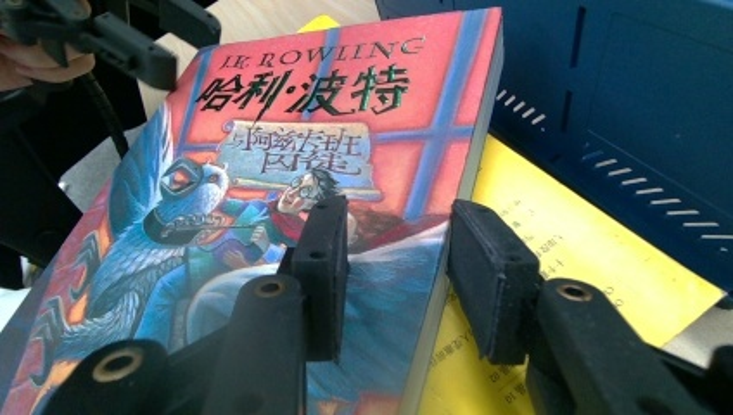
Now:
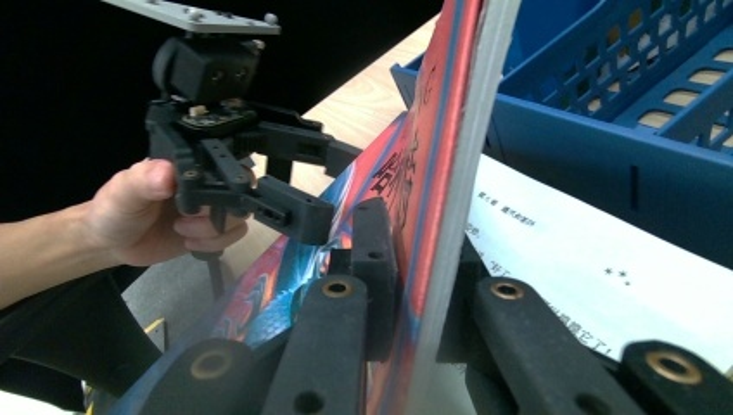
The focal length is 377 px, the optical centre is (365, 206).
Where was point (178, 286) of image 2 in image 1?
hidden
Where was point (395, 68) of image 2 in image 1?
out of view
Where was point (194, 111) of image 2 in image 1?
out of view
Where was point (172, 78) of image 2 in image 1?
out of view
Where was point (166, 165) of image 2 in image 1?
out of view
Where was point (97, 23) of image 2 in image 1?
out of view
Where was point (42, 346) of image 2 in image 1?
out of view
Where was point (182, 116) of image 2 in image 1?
out of view
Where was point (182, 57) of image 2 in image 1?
out of view
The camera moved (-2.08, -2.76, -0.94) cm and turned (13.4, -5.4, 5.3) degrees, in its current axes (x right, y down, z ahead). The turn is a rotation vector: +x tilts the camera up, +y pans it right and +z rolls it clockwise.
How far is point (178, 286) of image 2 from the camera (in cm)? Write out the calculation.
Match in image 1: hidden, so can't triangulate
Depth: about 162.8 cm
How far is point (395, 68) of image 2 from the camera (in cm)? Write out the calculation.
Match in image 1: out of view, so can't triangulate
Depth: about 24.9 cm
